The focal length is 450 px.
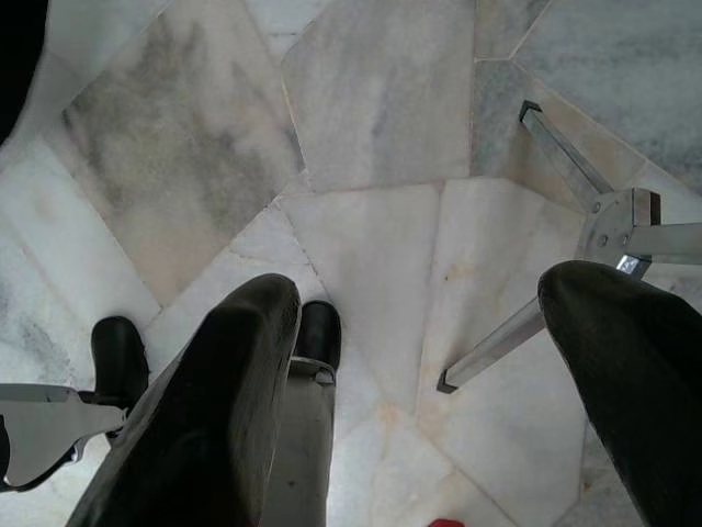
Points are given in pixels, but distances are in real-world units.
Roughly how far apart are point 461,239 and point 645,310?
0.575 metres

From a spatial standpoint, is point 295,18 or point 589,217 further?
point 295,18

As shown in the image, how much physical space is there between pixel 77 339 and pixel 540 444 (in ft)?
2.258

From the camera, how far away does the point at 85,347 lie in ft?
2.074

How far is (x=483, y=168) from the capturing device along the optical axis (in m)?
0.630

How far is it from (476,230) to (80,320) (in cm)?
58.5

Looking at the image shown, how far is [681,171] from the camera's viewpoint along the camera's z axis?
631 mm

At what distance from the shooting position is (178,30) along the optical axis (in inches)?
24.37

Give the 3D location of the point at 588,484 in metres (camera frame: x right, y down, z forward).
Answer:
(0.344, 0.332, 0.644)

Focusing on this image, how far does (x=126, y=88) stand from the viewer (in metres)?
0.621

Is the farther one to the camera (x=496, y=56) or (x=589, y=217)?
(x=496, y=56)

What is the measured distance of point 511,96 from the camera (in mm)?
626

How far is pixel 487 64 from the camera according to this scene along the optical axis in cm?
62.4

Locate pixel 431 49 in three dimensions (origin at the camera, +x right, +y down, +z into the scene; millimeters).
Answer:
(110, -294, 622)

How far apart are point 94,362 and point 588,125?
0.768 m

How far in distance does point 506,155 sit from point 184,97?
46.4 centimetres

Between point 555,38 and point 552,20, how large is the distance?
27 mm

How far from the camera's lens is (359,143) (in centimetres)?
62.6

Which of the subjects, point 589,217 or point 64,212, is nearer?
point 589,217

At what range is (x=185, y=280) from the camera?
63.0cm

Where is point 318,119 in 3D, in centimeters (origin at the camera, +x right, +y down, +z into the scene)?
(-5.0, -19.7, 62.4)
